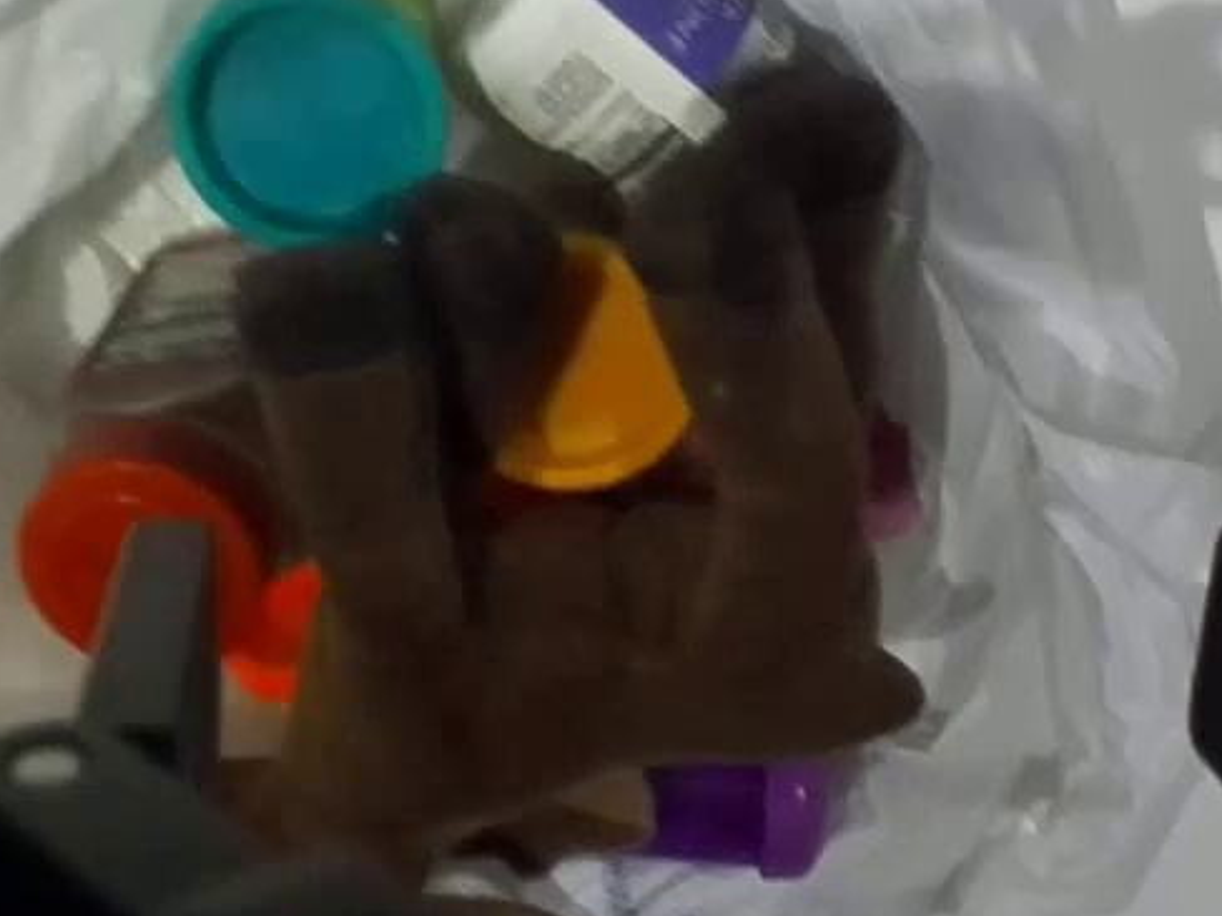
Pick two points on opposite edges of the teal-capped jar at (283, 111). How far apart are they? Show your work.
Physical size ≈ 4.9 cm
Edge pixels: (168, 132), (445, 84)
Apparent size = √((445 - 168)² + (132 - 84)²) = 281 px
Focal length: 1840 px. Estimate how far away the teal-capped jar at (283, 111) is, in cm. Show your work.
Depth = focal length · physical size / apparent size = 1840 · 4.9 / 281 = 32.1 cm
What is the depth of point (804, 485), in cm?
29.4
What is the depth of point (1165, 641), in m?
0.340
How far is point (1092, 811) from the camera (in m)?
0.355
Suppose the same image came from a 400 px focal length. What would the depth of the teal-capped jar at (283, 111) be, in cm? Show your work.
Depth = focal length · physical size / apparent size = 400 · 4.9 / 281 = 7.0 cm
